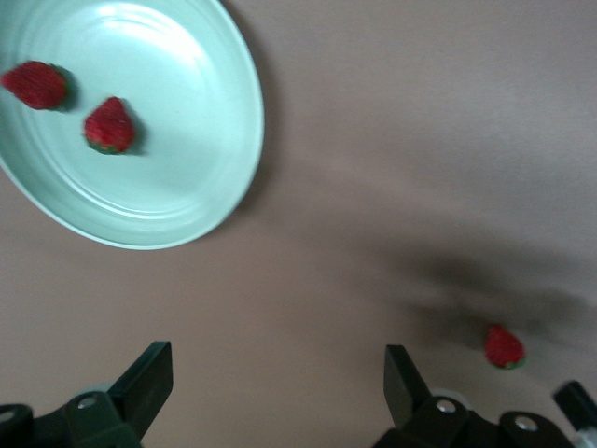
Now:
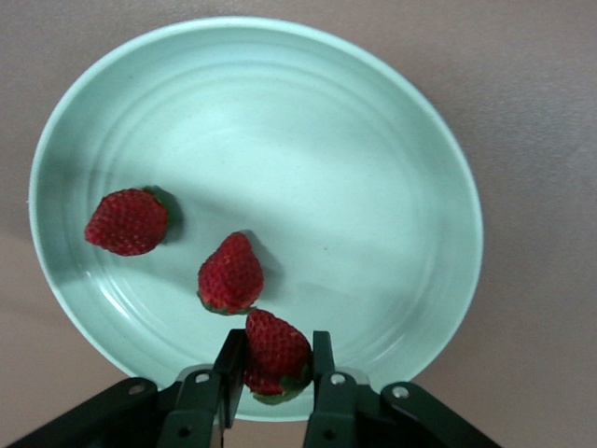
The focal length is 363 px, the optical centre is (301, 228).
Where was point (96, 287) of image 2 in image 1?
[19, 140]
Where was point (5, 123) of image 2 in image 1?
out of view
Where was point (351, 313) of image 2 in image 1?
[199, 165]
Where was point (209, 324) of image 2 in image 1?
[103, 178]
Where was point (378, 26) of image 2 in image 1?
out of view
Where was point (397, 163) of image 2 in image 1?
[210, 44]
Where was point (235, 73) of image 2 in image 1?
out of view
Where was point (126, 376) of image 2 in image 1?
[48, 231]
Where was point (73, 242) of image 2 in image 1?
[0, 101]
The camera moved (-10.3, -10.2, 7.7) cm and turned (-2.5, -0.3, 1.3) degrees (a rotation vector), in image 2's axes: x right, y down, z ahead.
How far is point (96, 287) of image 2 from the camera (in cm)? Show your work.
Match in image 1: (19, 140)
Lens distortion: small
With the camera's turn undone = (19, 140) rotated by (2.5, 0.3, -1.3) degrees = (17, 130)
Parallax in y = 130 − 287 = -157 px
Pixels from centre = 130 − 228 = -98 px
Depth = (focal length × move down − pixels from centre × move ahead) / parallax = (363 × (-10.2) − (-98) × 7.7) / (-157) = (-3702.6 − (-754.6)) / (-157) = -2948 / (-157) = 18.8 cm
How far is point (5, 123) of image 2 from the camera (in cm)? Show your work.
Match in image 1: out of view, so can't triangulate
Estimated depth ≈ 16.8 cm
